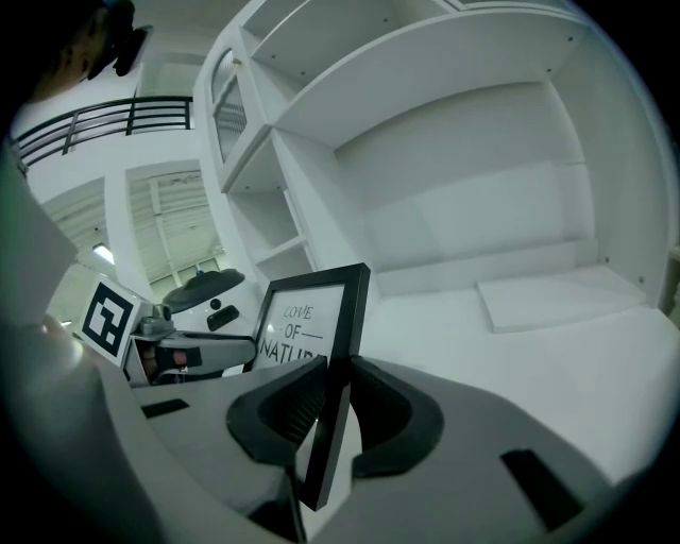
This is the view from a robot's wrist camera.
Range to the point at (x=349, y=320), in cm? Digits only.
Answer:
11.8
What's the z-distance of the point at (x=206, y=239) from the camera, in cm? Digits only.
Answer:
351.8
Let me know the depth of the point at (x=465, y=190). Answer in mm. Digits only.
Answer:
323
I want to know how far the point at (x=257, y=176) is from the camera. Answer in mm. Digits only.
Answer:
397
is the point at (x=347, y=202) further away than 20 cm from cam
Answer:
yes
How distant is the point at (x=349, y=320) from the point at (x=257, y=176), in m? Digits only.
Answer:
0.497
